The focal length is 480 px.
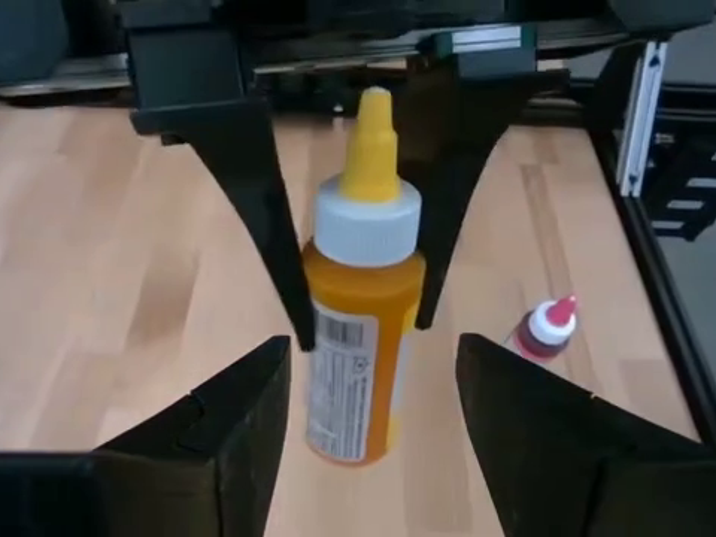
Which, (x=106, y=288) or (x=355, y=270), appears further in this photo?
(x=106, y=288)

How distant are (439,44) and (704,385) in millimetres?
424

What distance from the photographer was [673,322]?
1.469ft

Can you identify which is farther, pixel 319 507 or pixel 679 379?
pixel 679 379

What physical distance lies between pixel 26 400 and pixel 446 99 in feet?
1.318

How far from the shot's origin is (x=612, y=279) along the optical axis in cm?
47.4

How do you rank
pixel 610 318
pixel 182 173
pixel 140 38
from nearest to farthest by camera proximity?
pixel 140 38, pixel 610 318, pixel 182 173

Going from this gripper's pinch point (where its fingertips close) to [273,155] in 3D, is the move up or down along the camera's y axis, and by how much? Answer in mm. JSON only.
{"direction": "up", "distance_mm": 48}

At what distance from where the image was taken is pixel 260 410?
73 mm

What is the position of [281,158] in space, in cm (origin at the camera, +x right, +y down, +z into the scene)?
(-8.6, -12.2, 53.4)

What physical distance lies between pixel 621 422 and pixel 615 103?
586 mm

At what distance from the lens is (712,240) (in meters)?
1.601

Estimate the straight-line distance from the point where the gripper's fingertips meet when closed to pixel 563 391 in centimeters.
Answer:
4.2

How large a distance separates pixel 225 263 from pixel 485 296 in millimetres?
245

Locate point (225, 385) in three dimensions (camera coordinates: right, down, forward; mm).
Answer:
(-21, 19, 77)

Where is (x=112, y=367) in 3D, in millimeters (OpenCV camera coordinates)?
(-203, 82, 387)

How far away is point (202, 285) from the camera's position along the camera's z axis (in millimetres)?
437

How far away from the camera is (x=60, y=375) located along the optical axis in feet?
1.244

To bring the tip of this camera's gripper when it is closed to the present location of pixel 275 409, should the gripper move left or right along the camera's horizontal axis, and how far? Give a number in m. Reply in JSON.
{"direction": "left", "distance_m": 0.019}

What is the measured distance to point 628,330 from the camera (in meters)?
0.443

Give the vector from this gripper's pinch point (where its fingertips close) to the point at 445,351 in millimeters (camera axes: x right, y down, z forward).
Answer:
(69, 51, 308)

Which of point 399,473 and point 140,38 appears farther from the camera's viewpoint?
point 399,473

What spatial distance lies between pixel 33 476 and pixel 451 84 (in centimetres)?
12.0

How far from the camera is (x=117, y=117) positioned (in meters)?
0.559

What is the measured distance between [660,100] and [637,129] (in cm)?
11.6

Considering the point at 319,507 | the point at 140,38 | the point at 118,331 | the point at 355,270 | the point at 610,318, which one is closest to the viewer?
the point at 140,38

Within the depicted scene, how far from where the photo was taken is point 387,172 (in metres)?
0.125
